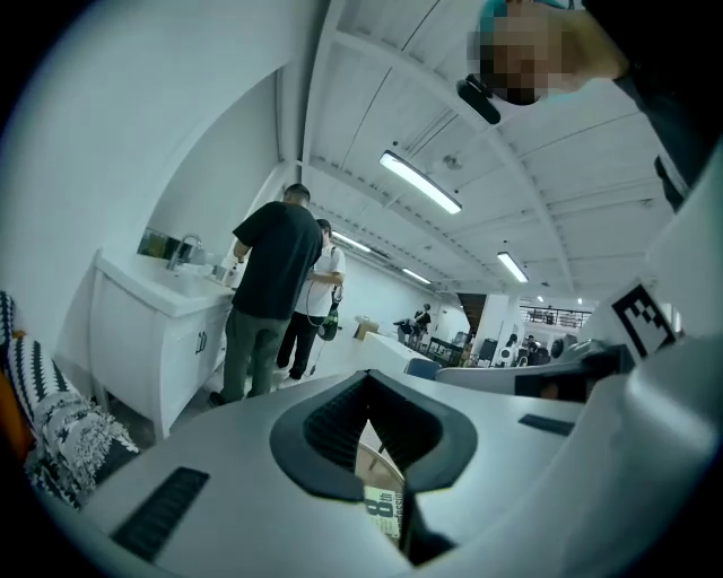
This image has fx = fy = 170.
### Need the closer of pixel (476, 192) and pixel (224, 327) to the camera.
pixel (224, 327)

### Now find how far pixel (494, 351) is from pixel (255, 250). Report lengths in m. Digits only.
5.28

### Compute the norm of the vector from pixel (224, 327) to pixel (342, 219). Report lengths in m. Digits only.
3.71

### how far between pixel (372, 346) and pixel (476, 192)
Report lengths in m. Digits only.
2.86

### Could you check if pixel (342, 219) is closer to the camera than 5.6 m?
yes

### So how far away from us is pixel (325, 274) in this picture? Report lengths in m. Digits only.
1.45

